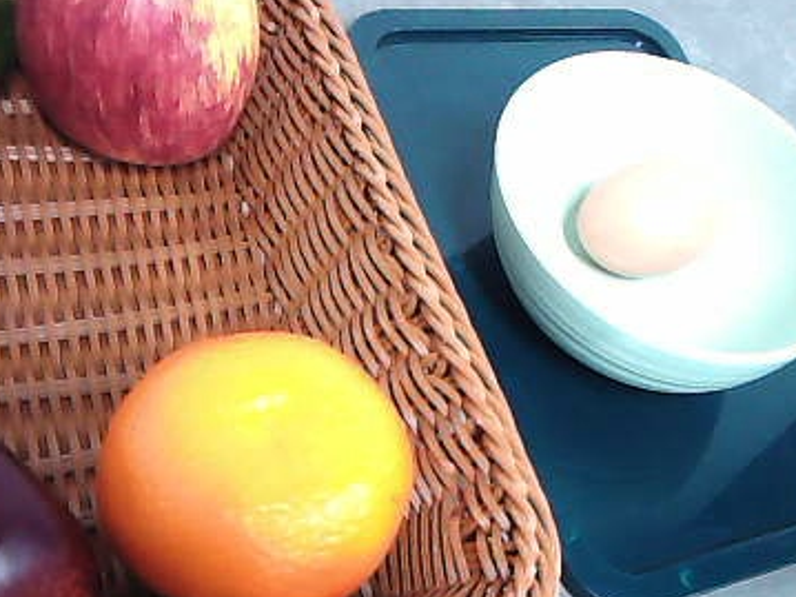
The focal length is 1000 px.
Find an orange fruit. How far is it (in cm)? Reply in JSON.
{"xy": [258, 469], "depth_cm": 23.7}
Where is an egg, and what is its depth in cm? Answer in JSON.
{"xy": [650, 214], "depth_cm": 39.6}
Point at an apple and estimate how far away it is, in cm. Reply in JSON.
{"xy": [138, 14], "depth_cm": 28.4}
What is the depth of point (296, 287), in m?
0.327
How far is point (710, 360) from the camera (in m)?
0.330
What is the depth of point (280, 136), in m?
0.336
